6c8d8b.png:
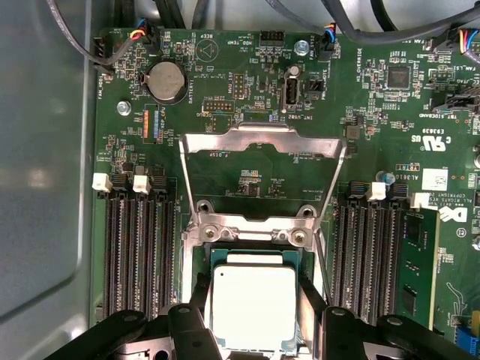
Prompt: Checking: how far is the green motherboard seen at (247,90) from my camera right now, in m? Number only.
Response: 0.160

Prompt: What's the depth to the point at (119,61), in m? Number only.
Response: 0.163

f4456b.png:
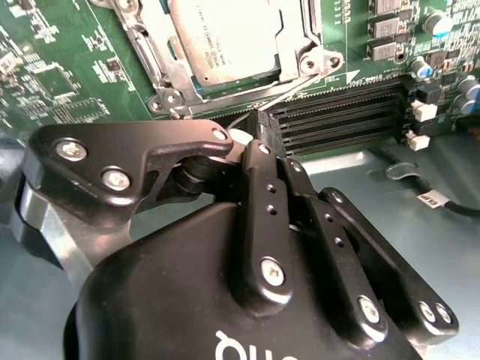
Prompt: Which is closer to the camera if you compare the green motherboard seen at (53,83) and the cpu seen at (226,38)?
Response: cpu

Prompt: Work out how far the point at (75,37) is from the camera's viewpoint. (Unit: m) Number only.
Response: 0.137

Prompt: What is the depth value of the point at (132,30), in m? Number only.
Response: 0.130

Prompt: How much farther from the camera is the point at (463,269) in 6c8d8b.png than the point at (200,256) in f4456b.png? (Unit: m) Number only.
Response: 0.089

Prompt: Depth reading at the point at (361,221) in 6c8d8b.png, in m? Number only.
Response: 0.157

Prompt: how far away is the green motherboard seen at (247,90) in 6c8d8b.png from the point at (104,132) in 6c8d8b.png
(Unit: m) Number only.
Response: 0.082

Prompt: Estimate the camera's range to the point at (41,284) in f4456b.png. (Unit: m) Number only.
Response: 0.187

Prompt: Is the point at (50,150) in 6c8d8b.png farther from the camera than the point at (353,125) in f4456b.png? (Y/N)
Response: N

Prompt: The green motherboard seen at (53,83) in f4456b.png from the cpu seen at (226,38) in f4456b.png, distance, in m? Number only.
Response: 0.095

